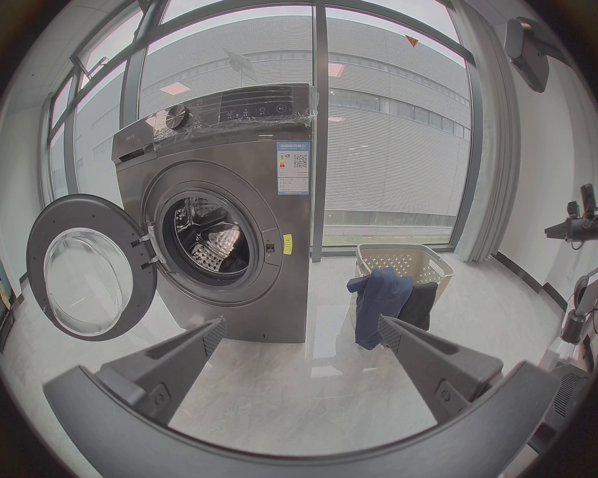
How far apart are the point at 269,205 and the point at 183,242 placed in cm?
46.6

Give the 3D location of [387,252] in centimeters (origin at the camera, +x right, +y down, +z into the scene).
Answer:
(40.5, 6.2, 67.9)

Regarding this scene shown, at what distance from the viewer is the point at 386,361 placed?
1.631 ft

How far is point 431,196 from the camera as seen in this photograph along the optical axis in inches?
44.53

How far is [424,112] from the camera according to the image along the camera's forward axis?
2.727 feet

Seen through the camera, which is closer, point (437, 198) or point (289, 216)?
point (289, 216)

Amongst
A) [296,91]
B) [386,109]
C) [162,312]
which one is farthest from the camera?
[386,109]

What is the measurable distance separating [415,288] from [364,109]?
3.667 feet

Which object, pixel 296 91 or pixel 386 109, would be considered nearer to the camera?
pixel 296 91

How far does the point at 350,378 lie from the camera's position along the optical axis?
45.7 centimetres

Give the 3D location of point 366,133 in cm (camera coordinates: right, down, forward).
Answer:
(46.0, -72.0, 93.5)

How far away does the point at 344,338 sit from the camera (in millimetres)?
620

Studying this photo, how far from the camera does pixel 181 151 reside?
0.289 metres

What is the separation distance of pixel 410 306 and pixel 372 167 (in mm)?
949

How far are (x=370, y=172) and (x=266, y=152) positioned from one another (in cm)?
99.6

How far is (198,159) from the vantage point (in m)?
0.301

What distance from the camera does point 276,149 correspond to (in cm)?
29.7

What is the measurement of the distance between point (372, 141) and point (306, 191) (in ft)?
3.223

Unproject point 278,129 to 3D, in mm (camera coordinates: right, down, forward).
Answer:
(-40, -214, 278)

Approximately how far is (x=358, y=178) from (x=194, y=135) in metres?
1.049

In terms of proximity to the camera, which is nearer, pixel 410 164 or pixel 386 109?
pixel 386 109

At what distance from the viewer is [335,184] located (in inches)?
42.99

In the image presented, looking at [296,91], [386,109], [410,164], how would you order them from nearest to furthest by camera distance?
[296,91], [386,109], [410,164]
